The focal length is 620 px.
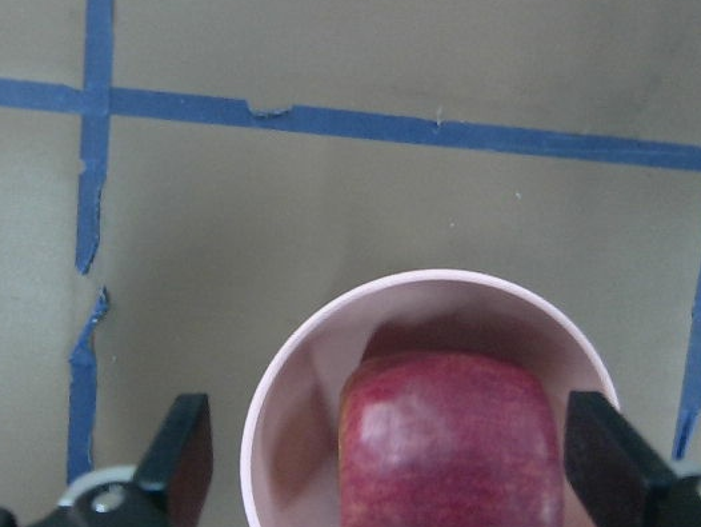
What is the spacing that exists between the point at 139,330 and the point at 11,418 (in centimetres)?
5.9

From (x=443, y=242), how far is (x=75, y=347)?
0.144 meters

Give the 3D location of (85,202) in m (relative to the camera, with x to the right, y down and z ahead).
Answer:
(-0.097, -0.022, 0.226)

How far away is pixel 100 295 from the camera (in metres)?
0.230

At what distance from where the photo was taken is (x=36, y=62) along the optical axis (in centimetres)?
22.0

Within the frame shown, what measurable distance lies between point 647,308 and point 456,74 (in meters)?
0.120

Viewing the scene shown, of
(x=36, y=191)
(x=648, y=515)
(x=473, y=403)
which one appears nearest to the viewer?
(x=648, y=515)

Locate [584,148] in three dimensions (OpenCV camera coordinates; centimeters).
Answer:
(9.0, -4.4, 24.1)

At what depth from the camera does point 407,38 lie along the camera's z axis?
23.0 centimetres

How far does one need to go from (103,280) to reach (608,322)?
196 millimetres

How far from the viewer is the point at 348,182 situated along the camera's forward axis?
0.768 ft

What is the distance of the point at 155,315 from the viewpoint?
23.3 centimetres

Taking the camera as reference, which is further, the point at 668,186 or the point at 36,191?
the point at 668,186

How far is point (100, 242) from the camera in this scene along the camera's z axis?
22.8 cm

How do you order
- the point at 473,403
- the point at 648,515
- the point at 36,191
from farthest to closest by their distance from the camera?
1. the point at 36,191
2. the point at 473,403
3. the point at 648,515

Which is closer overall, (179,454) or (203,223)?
(179,454)

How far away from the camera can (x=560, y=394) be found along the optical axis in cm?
21.1

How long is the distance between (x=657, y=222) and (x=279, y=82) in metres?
0.156

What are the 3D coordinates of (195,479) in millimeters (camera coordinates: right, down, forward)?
(-33, 46, 133)

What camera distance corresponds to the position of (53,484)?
23.7cm

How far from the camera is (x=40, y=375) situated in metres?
0.232

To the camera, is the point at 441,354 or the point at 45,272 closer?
the point at 441,354

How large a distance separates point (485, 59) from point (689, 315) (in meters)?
0.131
